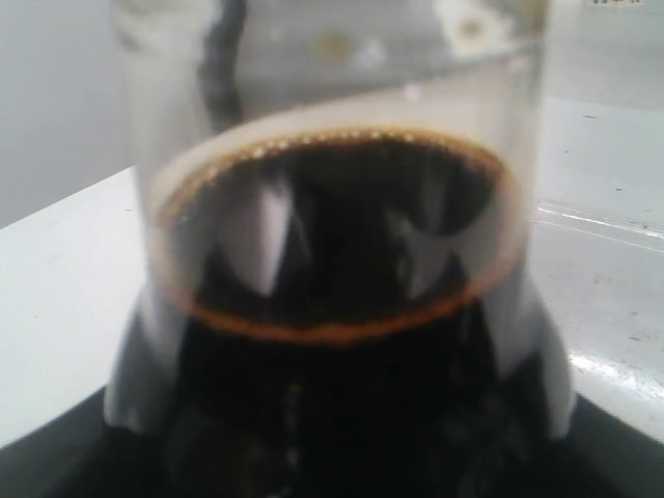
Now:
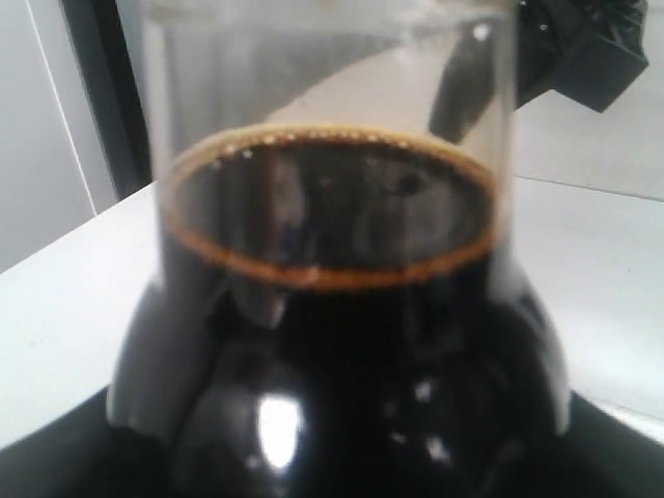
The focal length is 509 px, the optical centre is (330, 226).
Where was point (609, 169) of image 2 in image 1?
out of view
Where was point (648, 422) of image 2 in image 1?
out of view
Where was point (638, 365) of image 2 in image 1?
out of view
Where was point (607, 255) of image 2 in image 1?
out of view
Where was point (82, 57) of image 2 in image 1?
out of view
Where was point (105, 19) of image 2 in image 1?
out of view
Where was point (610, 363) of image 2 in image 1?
out of view
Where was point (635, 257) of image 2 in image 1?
out of view
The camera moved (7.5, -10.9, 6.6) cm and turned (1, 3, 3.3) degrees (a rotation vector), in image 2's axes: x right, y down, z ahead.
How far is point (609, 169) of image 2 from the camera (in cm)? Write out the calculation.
Match in image 1: out of view, so can't triangulate
Estimated depth ≈ 57.8 cm
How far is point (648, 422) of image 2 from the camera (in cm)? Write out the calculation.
Match in image 1: out of view, so can't triangulate
Estimated depth ≈ 30.4 cm
